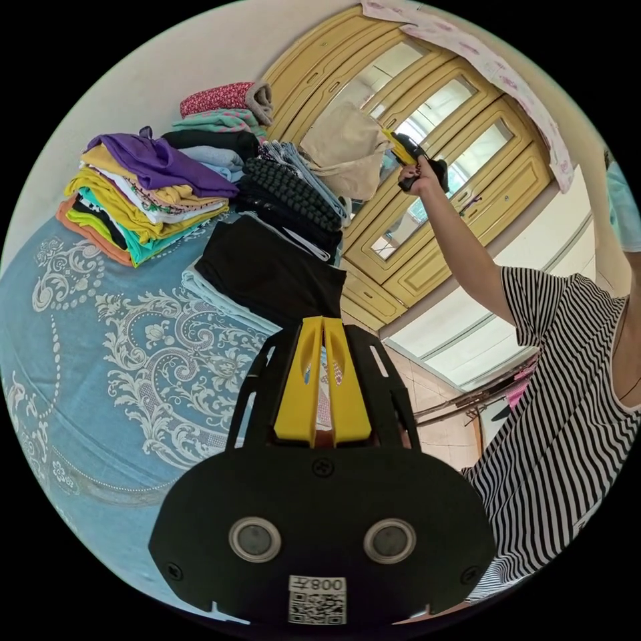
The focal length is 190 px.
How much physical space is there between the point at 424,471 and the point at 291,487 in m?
0.041

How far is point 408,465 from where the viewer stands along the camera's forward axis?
0.046 m

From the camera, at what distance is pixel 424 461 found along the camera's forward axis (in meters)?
0.046

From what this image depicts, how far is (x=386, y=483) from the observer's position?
0.138 feet

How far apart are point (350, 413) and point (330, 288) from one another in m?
0.479

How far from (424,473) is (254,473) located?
5.3cm

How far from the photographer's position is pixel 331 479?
0.044 metres

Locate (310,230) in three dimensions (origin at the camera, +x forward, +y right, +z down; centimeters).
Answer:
(60.1, -4.3, -33.2)

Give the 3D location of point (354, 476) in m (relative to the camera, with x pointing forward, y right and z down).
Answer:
(0.045, 0.009, 0.044)

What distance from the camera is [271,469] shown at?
0.046 metres

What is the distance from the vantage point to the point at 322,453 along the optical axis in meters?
0.051

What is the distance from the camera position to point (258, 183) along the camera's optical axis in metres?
0.493

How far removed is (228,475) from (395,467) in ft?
0.170

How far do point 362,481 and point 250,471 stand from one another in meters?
0.034

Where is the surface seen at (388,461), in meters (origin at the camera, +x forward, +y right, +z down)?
(0.048, 0.020, 0.042)

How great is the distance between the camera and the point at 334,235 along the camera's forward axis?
0.656m

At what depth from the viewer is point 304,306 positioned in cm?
42.6
